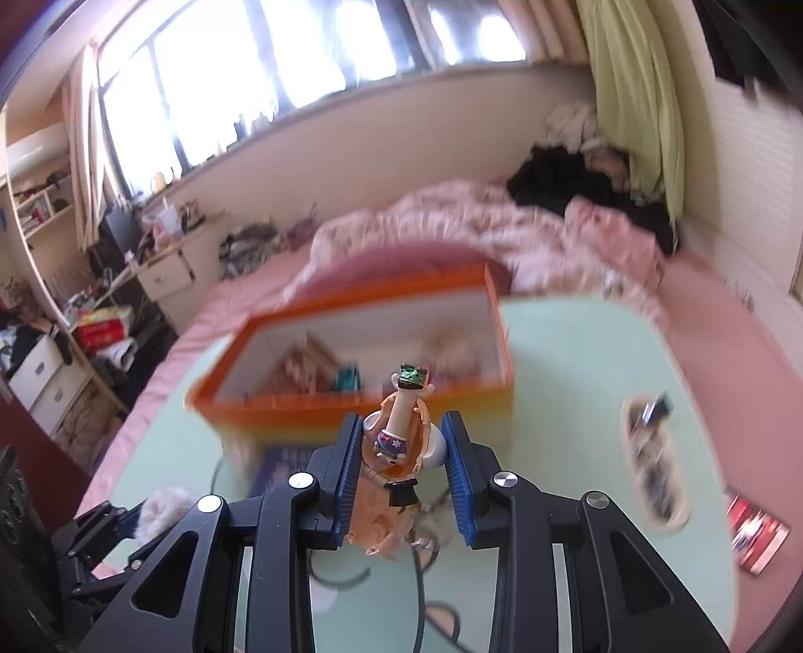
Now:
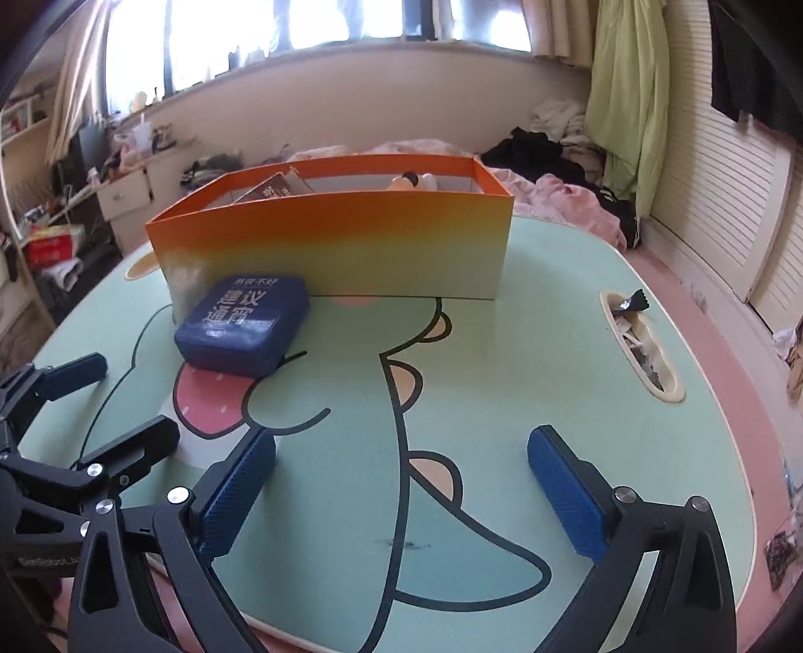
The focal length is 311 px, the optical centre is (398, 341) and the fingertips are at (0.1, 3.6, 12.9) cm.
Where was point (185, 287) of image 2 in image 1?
[240, 464]
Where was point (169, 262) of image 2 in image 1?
[222, 436]
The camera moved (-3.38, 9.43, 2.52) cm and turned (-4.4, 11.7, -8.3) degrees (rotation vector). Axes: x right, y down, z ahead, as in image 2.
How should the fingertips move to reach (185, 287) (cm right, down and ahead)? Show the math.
Match in image 1: (240, 464)
Lens distortion: too large to triangulate
Depth by eye ≈ 18.5 cm
Right of the camera ≈ -15.5 cm
Down from the camera ≈ -4.0 cm
From the fingertips = (right, down, depth) - fingertips = (-15.5, -4.0, 18.5) - (0.1, 3.6, 12.9) = (-15.6, -7.6, 5.6) cm
Would the fingertips close on that exact spot? no
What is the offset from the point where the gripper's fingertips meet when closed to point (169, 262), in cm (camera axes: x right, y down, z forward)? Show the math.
Match in image 1: (222, 436)
Lens distortion: too large to triangulate
Depth by eye ≈ 18.2 cm
Right of the camera ≈ -17.3 cm
Down from the camera ≈ -6.0 cm
From the fingertips = (right, down, depth) - fingertips = (-17.3, -6.0, 18.2) - (0.1, 3.6, 12.9) = (-17.4, -9.6, 5.3) cm
Would the fingertips close on that exact spot? no
